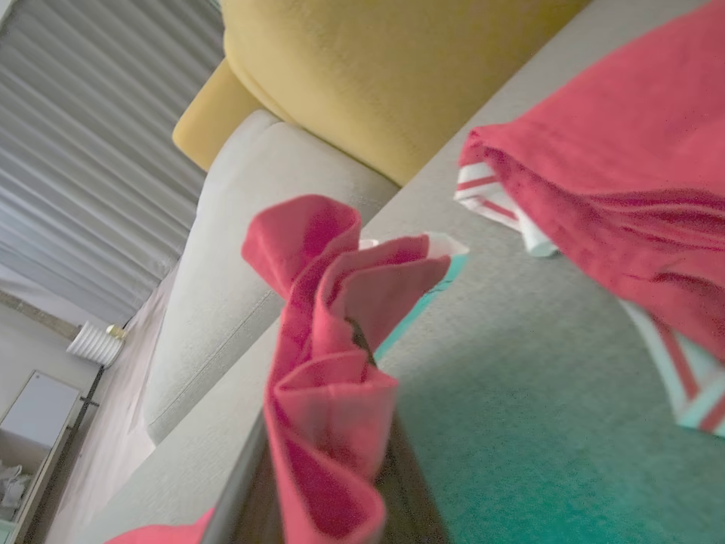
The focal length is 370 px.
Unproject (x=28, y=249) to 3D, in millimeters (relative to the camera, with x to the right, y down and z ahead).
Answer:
(-3101, -223, 3139)

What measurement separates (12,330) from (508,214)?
3.850 metres

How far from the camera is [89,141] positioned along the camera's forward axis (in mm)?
3014

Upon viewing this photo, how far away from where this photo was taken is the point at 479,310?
0.564 feet

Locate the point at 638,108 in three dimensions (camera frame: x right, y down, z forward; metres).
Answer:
(0.089, -0.052, 0.130)

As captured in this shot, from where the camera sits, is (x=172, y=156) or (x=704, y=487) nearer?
(x=704, y=487)

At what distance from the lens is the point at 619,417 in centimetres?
11.3

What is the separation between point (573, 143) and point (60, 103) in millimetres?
3939

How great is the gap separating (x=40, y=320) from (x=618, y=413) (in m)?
3.915

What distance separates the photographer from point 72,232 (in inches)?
126.50

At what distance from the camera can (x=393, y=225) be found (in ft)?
0.953

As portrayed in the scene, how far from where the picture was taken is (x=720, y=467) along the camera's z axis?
0.093 metres

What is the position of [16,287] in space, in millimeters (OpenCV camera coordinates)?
(-3130, 125, 3014)

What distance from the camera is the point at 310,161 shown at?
68.5 cm

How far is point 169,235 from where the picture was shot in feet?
11.500

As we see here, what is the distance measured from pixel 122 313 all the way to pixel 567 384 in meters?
4.371

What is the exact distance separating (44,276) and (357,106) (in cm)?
418.1

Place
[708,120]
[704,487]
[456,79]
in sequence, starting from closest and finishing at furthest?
1. [704,487]
2. [708,120]
3. [456,79]

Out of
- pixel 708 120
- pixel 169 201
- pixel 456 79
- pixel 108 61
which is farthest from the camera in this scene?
pixel 169 201

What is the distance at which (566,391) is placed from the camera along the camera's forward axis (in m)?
0.128

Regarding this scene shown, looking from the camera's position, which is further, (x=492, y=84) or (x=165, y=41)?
(x=165, y=41)

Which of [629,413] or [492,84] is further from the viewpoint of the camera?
[492,84]

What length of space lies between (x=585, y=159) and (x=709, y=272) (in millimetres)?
53
